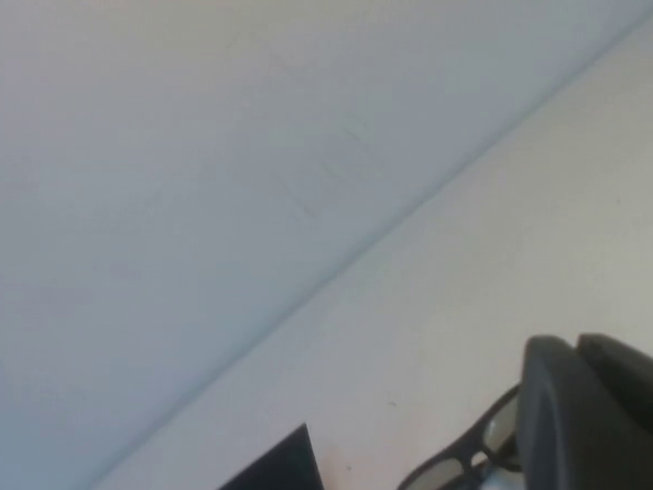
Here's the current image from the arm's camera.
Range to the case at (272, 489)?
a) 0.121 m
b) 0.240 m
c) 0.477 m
c)
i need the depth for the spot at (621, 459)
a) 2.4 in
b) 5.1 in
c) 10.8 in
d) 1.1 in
a)
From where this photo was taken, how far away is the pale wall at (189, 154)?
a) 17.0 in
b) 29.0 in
b)
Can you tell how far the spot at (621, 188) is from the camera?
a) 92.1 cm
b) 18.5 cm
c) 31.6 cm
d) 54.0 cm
d)
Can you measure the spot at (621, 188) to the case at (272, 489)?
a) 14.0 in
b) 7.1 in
a)
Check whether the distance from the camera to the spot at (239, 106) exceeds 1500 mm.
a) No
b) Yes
a)
